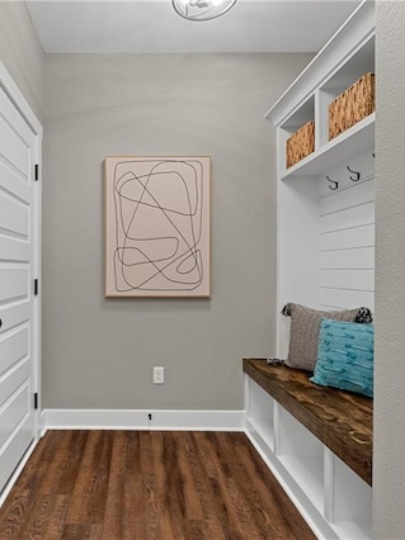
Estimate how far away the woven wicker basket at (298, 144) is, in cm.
267.6
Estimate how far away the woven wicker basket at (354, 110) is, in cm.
202.5
